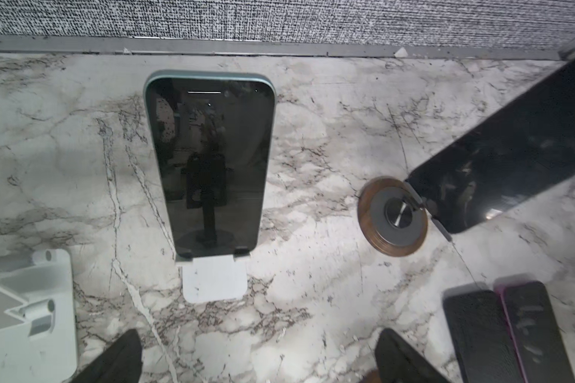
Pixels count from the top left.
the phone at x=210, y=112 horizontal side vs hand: left
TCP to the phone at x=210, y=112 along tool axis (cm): 8
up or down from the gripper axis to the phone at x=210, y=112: up
